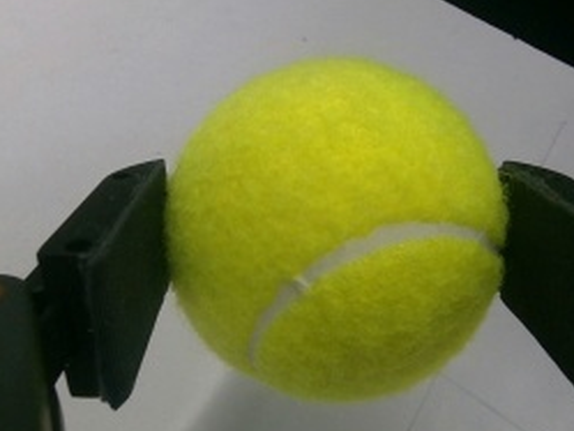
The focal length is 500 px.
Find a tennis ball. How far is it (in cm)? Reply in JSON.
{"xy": [337, 210], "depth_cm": 6.5}
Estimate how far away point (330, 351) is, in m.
0.071
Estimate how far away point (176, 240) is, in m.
0.080
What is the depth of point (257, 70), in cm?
26.7
